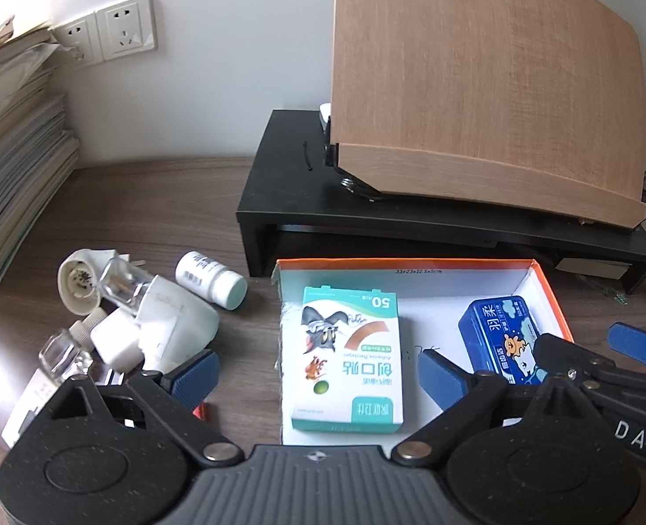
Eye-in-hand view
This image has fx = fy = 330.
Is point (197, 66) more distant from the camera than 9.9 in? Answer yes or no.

yes

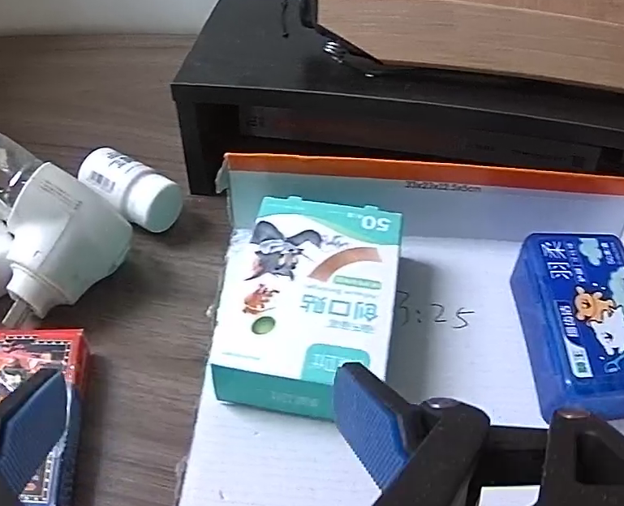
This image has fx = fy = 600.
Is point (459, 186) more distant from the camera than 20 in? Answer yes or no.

no

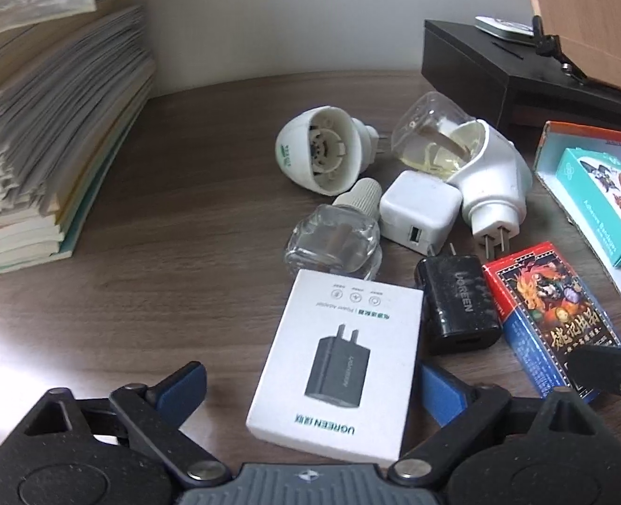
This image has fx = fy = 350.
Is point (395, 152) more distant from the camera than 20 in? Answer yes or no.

no

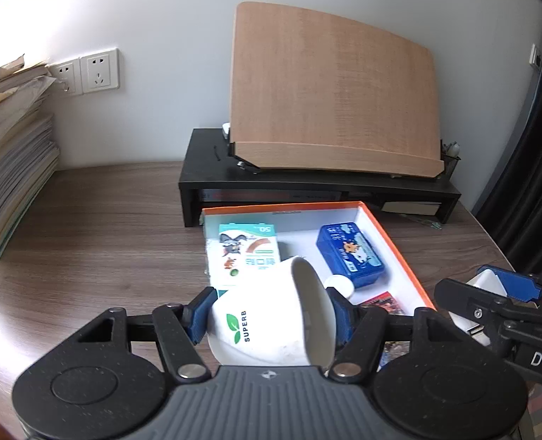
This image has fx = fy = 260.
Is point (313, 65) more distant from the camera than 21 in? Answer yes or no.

no

